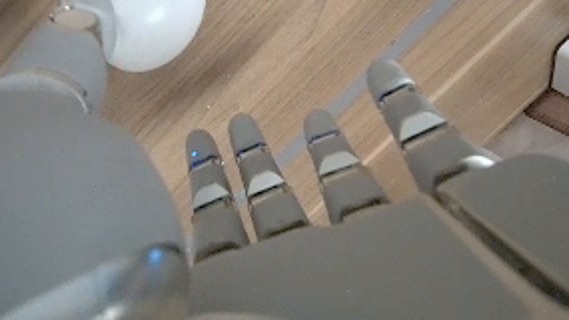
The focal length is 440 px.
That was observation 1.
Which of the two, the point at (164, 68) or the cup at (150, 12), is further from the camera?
the point at (164, 68)
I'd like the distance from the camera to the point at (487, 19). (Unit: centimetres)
about 41.8 cm
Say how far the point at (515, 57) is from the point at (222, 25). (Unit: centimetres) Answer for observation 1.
about 36.9 cm
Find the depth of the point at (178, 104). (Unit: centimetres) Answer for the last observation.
about 25.6 cm
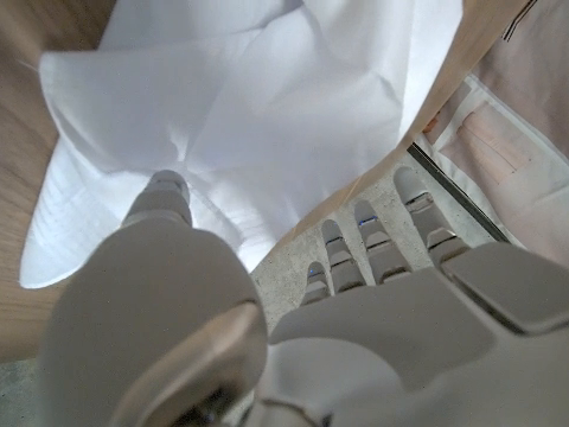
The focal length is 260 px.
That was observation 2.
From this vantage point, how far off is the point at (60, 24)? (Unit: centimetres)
about 10.0 cm
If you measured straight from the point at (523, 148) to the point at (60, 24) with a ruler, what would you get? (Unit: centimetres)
about 61.8 cm
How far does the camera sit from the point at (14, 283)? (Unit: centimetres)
about 19.9 cm
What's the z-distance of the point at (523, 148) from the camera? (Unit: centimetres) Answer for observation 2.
about 45.3 cm
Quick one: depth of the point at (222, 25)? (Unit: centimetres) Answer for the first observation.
about 24.1 cm
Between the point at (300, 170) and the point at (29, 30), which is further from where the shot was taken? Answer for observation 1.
the point at (300, 170)
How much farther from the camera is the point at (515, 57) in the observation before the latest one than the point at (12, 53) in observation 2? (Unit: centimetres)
40.1 cm
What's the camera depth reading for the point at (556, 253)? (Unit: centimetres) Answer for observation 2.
about 48.9 cm
